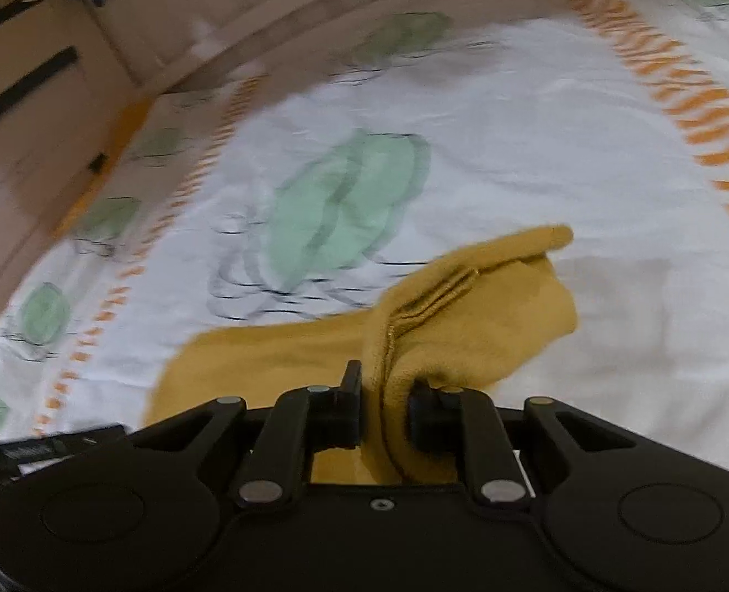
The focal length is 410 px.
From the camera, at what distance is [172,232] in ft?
2.129

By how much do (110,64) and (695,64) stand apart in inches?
61.58

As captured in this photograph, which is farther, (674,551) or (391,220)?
(391,220)

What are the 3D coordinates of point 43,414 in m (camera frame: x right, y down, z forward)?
(-0.500, 0.190, 0.473)

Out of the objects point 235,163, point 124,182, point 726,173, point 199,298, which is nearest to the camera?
point 726,173

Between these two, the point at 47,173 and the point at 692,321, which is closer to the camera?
the point at 692,321

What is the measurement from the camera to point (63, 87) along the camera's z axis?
91.2 cm

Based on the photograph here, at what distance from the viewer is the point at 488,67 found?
49.8 centimetres

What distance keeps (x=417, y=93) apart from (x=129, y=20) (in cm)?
113.8

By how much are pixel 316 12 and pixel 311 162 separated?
0.692 metres

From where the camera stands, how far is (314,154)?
56.4 centimetres

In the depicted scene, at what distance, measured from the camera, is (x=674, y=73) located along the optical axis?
1.008ft

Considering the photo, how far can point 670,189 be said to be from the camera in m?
0.234

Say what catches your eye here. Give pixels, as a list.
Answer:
- mustard-yellow garment (467, 312)

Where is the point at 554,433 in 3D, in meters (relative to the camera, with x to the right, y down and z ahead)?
(0.037, 0.028, 0.072)

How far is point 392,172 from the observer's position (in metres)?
0.426

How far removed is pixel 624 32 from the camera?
0.410m

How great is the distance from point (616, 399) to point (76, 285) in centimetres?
87.8
